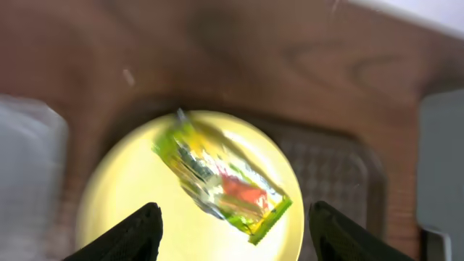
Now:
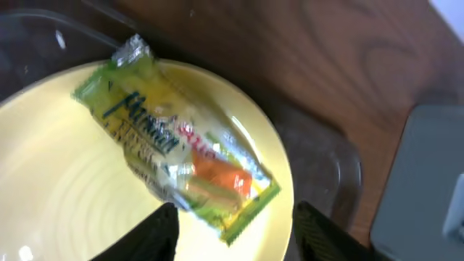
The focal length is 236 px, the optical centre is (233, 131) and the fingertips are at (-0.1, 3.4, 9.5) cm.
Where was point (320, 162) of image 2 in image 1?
[343, 164]
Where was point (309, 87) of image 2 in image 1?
[314, 110]
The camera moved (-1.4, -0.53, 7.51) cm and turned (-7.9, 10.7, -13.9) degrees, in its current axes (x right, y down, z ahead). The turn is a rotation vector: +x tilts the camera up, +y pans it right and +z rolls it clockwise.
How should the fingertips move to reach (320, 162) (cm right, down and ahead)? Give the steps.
Match in image 1: (343, 164)
Lens distortion: small
With the camera's turn undone = (343, 164) rotated by (7.9, -10.7, 13.9) degrees = (286, 149)
Parallax in x = 286 − 320 = -34 px
Pixels from centre = 286 − 233 = 53 px
Depth = (focal length × move right − pixels from centre × move ahead) / parallax = (236 × (-1.4) − 53 × 7.51) / (-34) = (-330.4 − 398.03) / (-34) = -728.43 / (-34) = 21.4 cm
Right of the camera = (x − centre x) × depth / focal length = (320 − 233) × 21.4 / 236 = 7.9 cm
Down from the camera = (y − centre y) × depth / focal length = (162 − 131) × 21.4 / 236 = 2.8 cm
From the fingertips = (right, down, depth) − fingertips = (7.9, 2.8, 21.4) − (-0.1, 3.4, 9.5) = (8.0, -0.6, 11.9) cm
Between the fingers? no
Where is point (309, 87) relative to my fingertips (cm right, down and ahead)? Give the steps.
Match in image 1: (314, 110)
Lens distortion: small
With the camera's turn undone = (314, 110) rotated by (7.9, -10.7, 13.9) degrees = (275, 93)
Parallax in x = 275 − 309 = -34 px
Pixels from centre = 275 − 233 = 42 px
Depth = (focal length × move right − pixels from centre × move ahead) / parallax = (236 × (-1.4) − 42 × 7.51) / (-34) = (-330.4 − 315.42) / (-34) = -645.82 / (-34) = 19.0 cm
Right of the camera = (x − centre x) × depth / focal length = (309 − 233) × 19.0 / 236 = 6.1 cm
Down from the camera = (y − centre y) × depth / focal length = (87 − 131) × 19.0 / 236 = -3.5 cm
From the fingertips = (right, down, depth) − fingertips = (6.1, -3.5, 19.0) − (-0.1, 3.4, 9.5) = (6.2, -6.9, 9.5) cm
Between the fingers? no
